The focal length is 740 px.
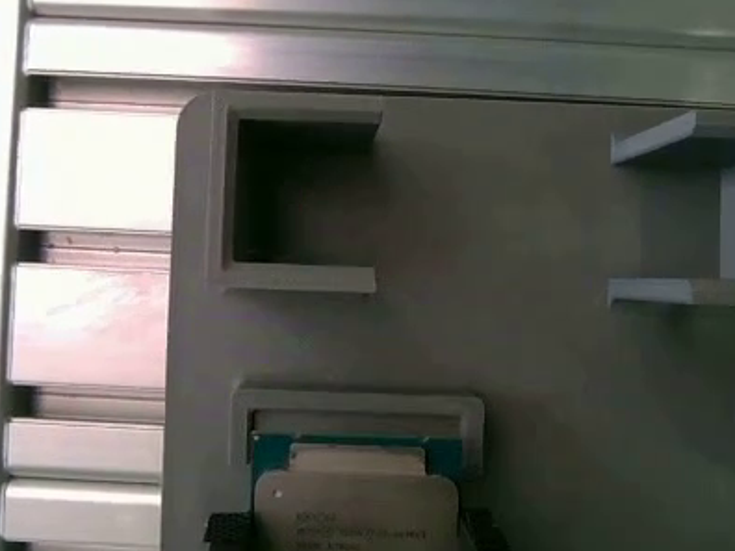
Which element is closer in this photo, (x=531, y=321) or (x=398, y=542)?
(x=398, y=542)

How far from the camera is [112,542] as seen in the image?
0.608ft

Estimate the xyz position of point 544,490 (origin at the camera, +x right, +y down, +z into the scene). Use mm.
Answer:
(43, 53, 186)

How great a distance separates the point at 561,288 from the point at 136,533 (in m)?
0.123

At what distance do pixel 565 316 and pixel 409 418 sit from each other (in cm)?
4.7

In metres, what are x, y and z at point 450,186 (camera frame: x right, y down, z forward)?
(0.020, -0.022, 0.184)

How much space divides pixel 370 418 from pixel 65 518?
84mm

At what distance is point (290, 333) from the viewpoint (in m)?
0.180

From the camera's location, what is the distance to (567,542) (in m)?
0.186

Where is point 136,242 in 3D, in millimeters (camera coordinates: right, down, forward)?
(-60, -9, 187)

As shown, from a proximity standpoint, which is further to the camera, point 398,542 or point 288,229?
point 288,229

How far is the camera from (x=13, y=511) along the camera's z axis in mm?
183

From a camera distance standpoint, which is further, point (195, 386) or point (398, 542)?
point (195, 386)

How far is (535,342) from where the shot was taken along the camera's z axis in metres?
0.185

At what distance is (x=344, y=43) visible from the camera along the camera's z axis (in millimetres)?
188

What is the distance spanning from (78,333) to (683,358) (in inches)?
5.97

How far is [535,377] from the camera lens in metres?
0.185

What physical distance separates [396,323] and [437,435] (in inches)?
1.11

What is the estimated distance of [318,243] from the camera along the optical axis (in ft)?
0.594

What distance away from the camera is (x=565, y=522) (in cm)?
18.6

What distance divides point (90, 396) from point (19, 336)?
2.4 cm
